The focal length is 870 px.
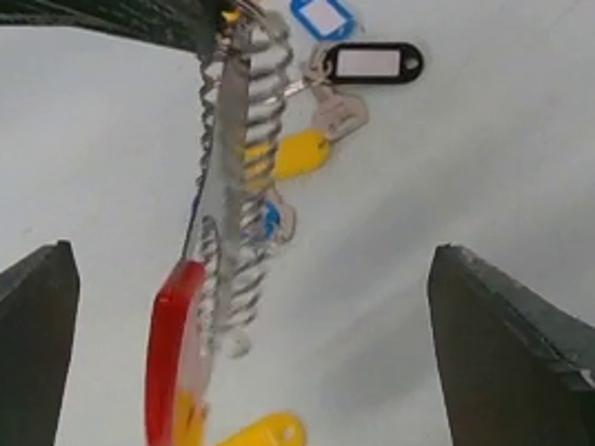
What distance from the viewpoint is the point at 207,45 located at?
15.8 centimetres

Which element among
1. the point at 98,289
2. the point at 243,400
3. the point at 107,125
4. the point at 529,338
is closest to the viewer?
the point at 529,338

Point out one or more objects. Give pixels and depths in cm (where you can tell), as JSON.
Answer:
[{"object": "keyring", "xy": [300, 156]}, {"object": "black-tagged key", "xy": [378, 63], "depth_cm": 41.3}, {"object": "blue-outlined tag", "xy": [320, 12], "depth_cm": 44.8}]

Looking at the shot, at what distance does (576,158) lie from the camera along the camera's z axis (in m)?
0.36

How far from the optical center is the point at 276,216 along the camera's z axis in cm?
39.4

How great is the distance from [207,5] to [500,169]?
0.24 metres

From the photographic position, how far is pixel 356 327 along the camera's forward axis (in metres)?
0.36

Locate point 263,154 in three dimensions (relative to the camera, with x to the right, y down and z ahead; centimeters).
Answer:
(-0.7, -1.4, 17.4)

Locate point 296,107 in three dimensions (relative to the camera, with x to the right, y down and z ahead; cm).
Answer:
(-0.1, -5.7, 42.6)

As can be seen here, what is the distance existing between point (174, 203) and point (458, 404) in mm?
303

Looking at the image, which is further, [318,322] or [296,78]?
[296,78]

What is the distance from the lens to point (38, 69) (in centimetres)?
51.1

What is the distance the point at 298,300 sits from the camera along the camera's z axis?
37.1 centimetres

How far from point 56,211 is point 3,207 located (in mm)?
38

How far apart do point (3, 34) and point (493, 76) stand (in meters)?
0.32

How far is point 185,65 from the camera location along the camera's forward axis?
46.9cm

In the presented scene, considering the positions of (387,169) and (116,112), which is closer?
(387,169)

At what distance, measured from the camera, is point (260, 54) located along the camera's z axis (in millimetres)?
161
